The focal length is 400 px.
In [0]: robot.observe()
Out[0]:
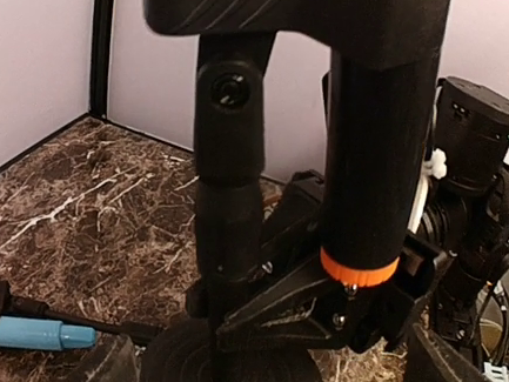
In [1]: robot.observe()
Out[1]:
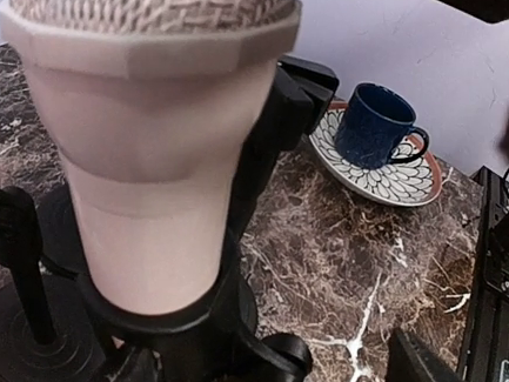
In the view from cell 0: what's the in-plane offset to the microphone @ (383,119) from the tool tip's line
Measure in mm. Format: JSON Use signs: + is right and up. {"right_mm": 34, "up_mm": 46}
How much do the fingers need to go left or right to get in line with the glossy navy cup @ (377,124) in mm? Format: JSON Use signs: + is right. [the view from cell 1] {"right_mm": 137}
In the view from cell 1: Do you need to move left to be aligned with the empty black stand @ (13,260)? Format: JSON {"answer": true}
